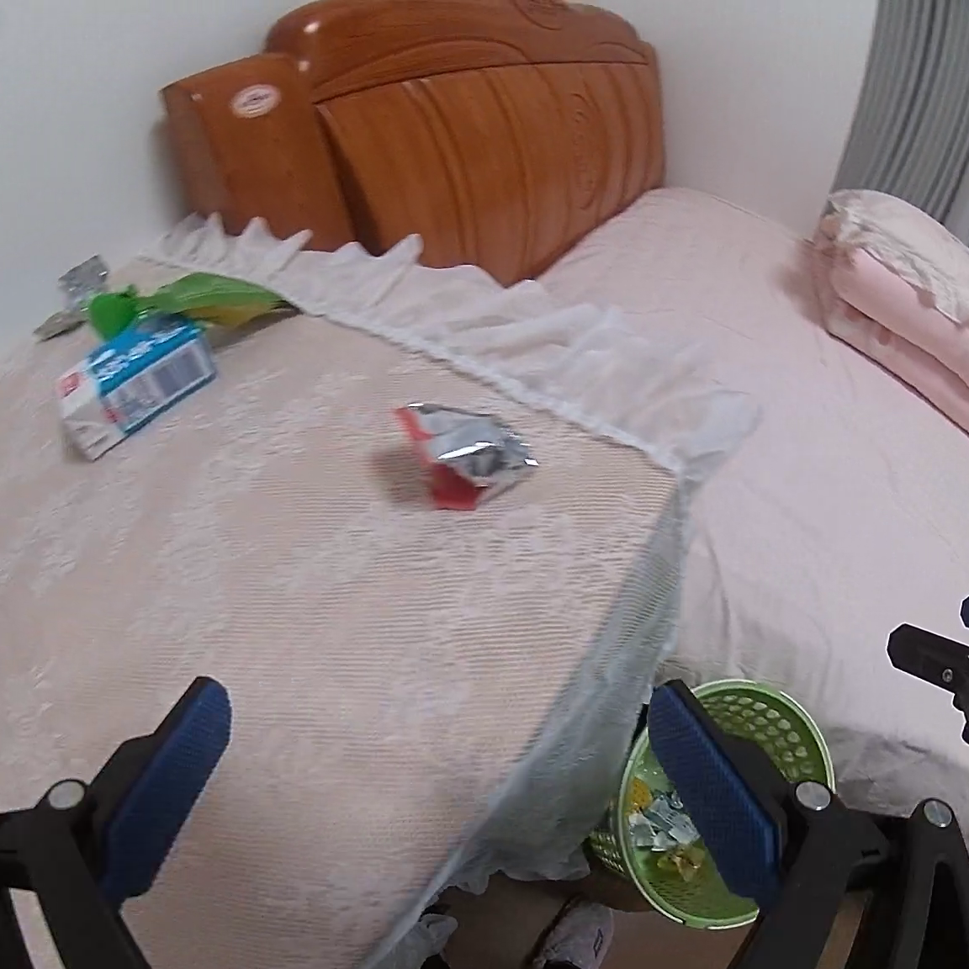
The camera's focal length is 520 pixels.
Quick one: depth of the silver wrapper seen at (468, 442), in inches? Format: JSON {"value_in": 8.8}
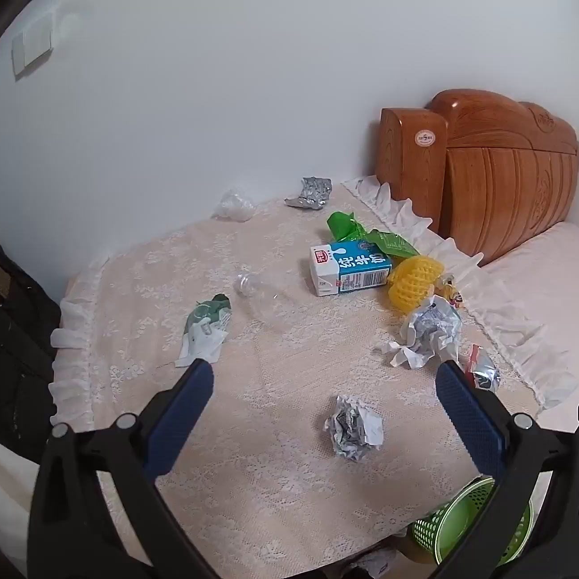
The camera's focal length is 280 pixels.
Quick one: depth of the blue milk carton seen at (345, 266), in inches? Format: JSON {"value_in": 14.5}
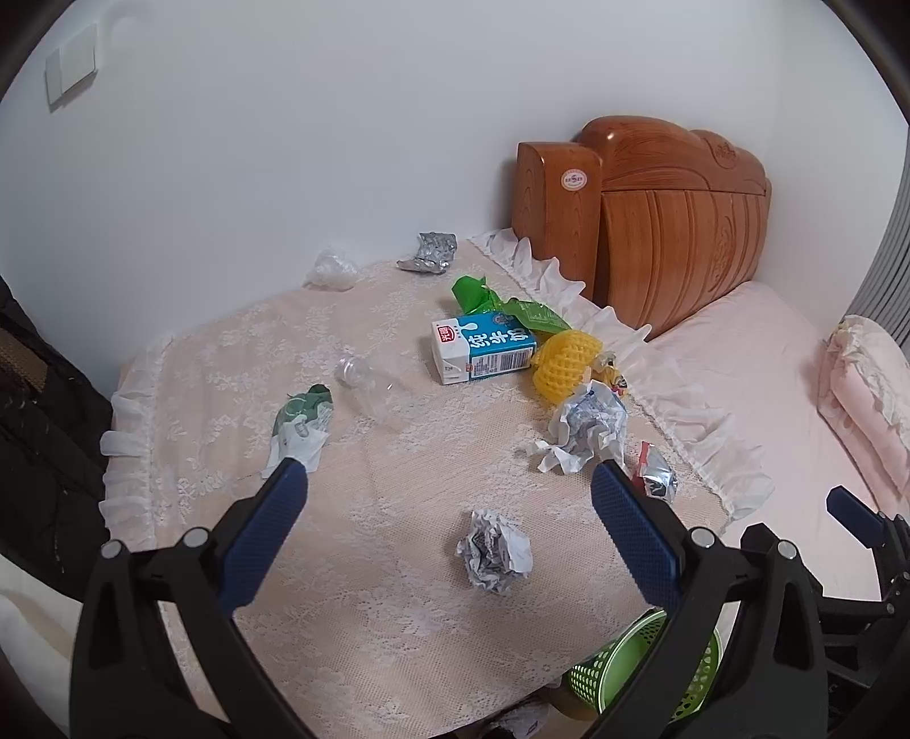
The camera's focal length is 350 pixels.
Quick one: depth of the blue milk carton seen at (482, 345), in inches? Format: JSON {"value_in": 14.5}
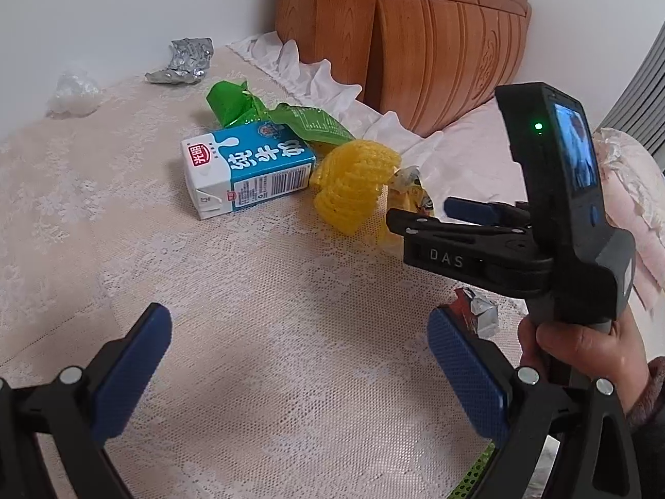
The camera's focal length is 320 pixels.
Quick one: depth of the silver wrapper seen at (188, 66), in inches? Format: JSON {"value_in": 15.3}
